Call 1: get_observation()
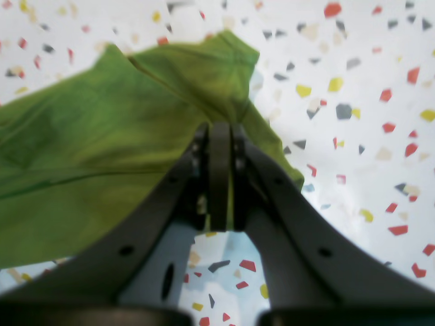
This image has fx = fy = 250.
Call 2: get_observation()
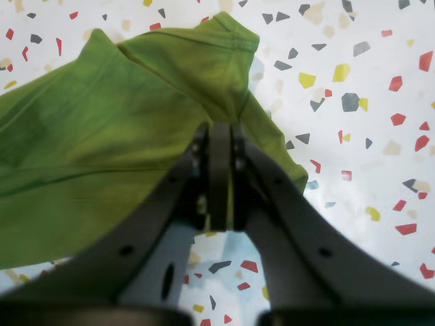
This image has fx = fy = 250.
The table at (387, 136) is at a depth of 17.9 cm.
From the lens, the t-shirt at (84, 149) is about 17.9 cm away.
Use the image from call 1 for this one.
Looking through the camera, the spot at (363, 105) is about 19.1 cm away.
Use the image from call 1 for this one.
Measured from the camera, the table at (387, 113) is 18.8 cm away.
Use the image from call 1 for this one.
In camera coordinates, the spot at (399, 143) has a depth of 18.8 cm.
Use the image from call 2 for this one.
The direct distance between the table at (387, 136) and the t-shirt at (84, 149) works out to 22.0 cm.
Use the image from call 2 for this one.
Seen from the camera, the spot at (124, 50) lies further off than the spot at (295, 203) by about 8.8 cm.
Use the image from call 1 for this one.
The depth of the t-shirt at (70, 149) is 18.4 cm.
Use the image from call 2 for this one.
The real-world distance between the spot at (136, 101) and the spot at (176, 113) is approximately 2.8 cm.
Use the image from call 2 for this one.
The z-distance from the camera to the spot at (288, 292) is 6.8 cm.
